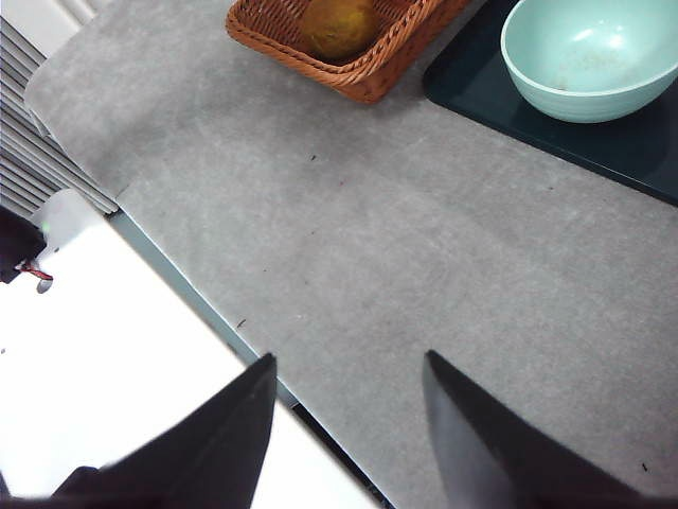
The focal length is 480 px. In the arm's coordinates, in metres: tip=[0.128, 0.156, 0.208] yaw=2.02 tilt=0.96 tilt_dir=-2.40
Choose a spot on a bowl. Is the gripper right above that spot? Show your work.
Bowl: pixel (594, 59)
Spot straight below the gripper: (469, 463)
Gap right in the image ≈ 0.129 m
Gap up in the image ≈ 0.277 m
Image right, in the arm's axes = (cos(yaw), sin(yaw)) = (cos(2.02), sin(2.02)) = (-0.434, 0.901)
Image up, in the arm's axes = (-sin(yaw), cos(yaw)) = (-0.901, -0.434)
Move = gap right × image right + gap up × image up = 0.129 × (-0.434, 0.901) + 0.277 × (-0.901, -0.434) = (-0.306, -0.004) m
New position = tip + move = (0.128, 0.156) + (-0.306, -0.004) = (-0.178, 0.152) m
Distance to move = √((-0.306)² + (-0.004)²) = 0.306 m
Lined up (within 0.02 m)? 0.306 ≥ 0.02, so no
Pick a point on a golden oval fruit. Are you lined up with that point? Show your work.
Golden oval fruit: pixel (339, 24)
Spot straight below the gripper: (469, 463)
Gap right in the image ≈ -0.062 m
Gap up in the image ≈ 0.353 m
Image right, in the arm's axes = (cos(yaw), sin(yaw)) = (cos(2.02), sin(2.02)) = (-0.434, 0.901)
Image up, in the arm's axes = (-sin(yaw), cos(yaw)) = (-0.901, -0.434)
Move = gap right × image right + gap up × image up = -0.062 × (-0.434, 0.901) + 0.353 × (-0.901, -0.434) = (-0.291, -0.209) m
New position = tip + move = (0.128, 0.156) + (-0.291, -0.209) = (-0.163, -0.053) m
Distance to move = √((-0.291)² + (-0.209)²) = 0.358 m
Lined up (within 0.02 m)? 0.358 ≥ 0.02, so no
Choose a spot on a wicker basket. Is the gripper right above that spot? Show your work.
Wicker basket: pixel (364, 72)
Spot straight below the gripper: (469, 463)
Gap right in the image ≈ -0.037 m
Gap up in the image ≈ 0.270 m
Image right, in the arm's axes = (cos(yaw), sin(yaw)) = (cos(2.02), sin(2.02)) = (-0.434, 0.901)
Image up, in the arm's axes = (-sin(yaw), cos(yaw)) = (-0.901, -0.434)
Move = gap right × image right + gap up × image up = -0.037 × (-0.434, 0.901) + 0.270 × (-0.901, -0.434) = (-0.227, -0.151) m
New position = tip + move = (0.128, 0.156) + (-0.227, -0.151) = (-0.099, 0.005) m
Distance to move = √((-0.227)² + (-0.151)²) = 0.273 m
Lined up (within 0.02 m)? 0.273 ≥ 0.02, so no
